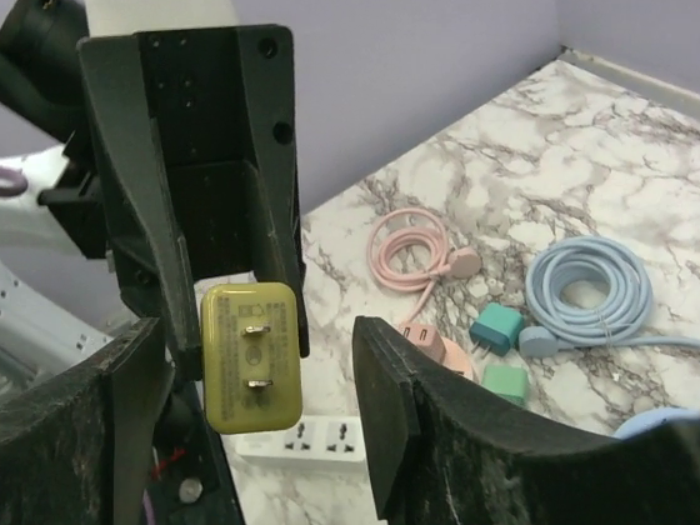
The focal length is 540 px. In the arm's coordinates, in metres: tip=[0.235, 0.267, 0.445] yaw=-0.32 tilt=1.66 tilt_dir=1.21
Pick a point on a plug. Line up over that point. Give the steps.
Plug: pixel (251, 356)
Spot straight below the gripper: (260, 324)
Gap right in the image ≈ -0.002 m
Gap up in the image ≈ -0.011 m
Image right, in the arm's axes = (cos(yaw), sin(yaw)) = (cos(-0.32), sin(-0.32)) = (0.949, -0.315)
Image up, in the arm's axes = (-sin(yaw), cos(yaw)) = (0.315, 0.949)
Move = gap right · image right + gap up · image up = -0.002 · (0.949, -0.315) + (-0.011) · (0.315, 0.949) = (-0.005, -0.010) m
New position = tip + move = (0.235, 0.267) + (-0.005, -0.010) = (0.230, 0.257) m
Distance to move = √((-0.005)² + (-0.010)²) = 0.011 m
Lined up to begin with (within 0.02 m)? 0.011 < 0.02, so yes
